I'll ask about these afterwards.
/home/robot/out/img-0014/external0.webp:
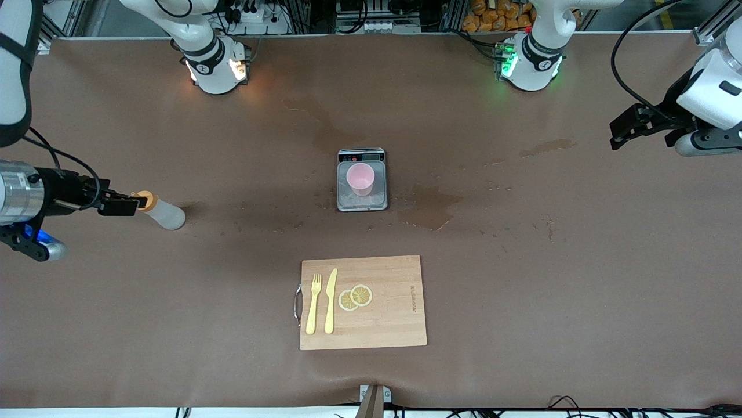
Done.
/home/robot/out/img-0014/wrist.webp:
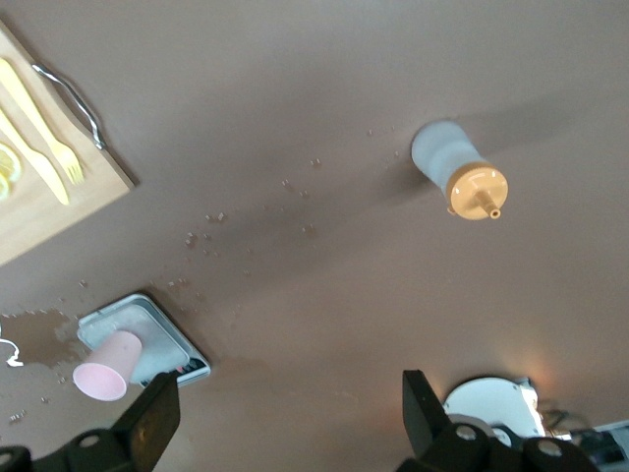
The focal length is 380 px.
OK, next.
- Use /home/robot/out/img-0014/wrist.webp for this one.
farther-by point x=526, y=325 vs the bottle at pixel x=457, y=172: 27 cm
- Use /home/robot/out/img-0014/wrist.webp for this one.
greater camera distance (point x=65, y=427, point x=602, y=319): Point x=65, y=427
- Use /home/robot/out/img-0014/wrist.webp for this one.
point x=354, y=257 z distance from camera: 58 cm
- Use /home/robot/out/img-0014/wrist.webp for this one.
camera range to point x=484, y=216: 37 cm
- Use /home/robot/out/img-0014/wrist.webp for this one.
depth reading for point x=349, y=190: 53 cm
